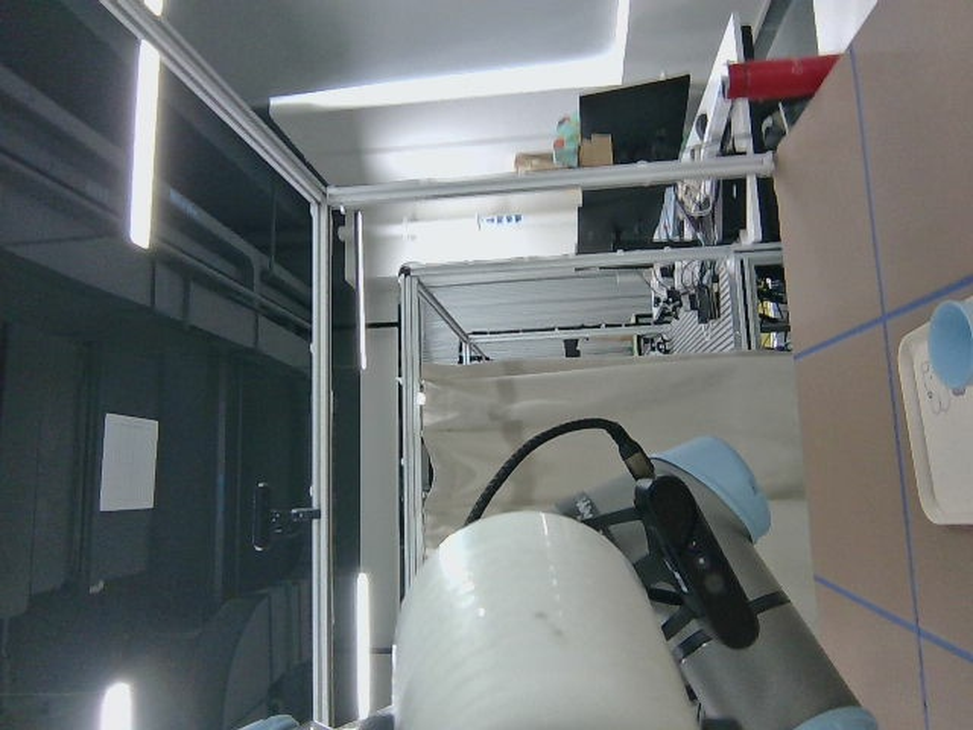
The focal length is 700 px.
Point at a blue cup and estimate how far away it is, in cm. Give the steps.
Pixel: (950, 326)
Edge pixels: (950, 301), (950, 388)
Size in pixels = 388 − 301 = 87 px
True size ≈ 7.7 cm
Distance from the camera = focal length × true size / size in pixels = 700 × 7.7 / 87 = 62.0 cm
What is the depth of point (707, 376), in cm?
188.4
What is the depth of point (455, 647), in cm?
14.1
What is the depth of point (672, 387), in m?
1.897
